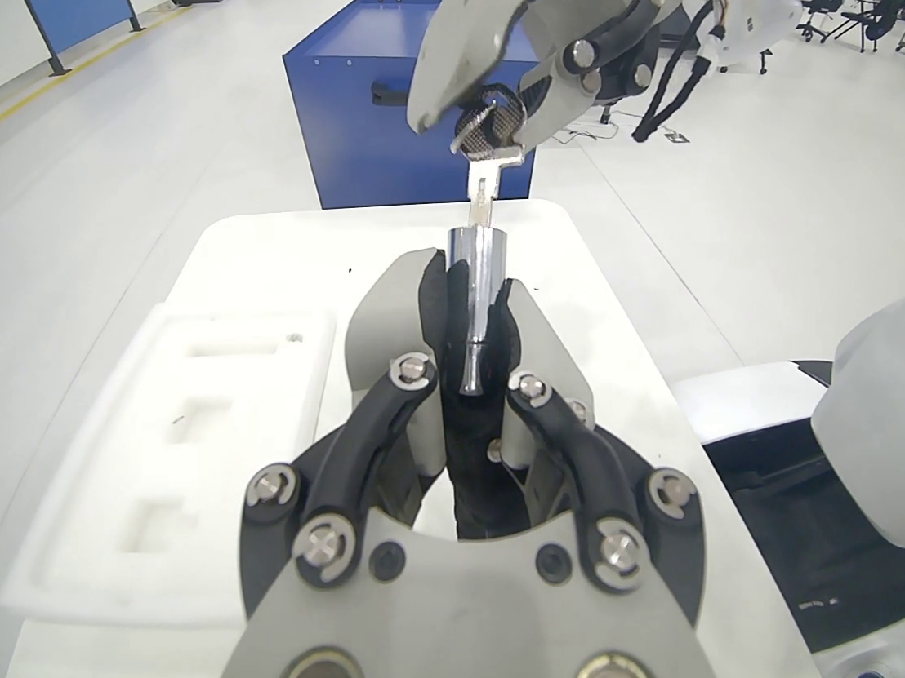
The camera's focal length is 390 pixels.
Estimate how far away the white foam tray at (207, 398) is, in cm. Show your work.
Real size: about 28.6 cm
Opposite edges: (116, 624), (233, 315)
Size in the image = sqrt((233 - 116)^2 + (624 - 315)^2) = 330 px
Depth = focal length * real size / size in the image = 390 * 28.6 / 330 = 33.8 cm
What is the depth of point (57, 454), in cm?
89.7
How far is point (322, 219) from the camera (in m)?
0.64
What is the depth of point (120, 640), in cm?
25.2
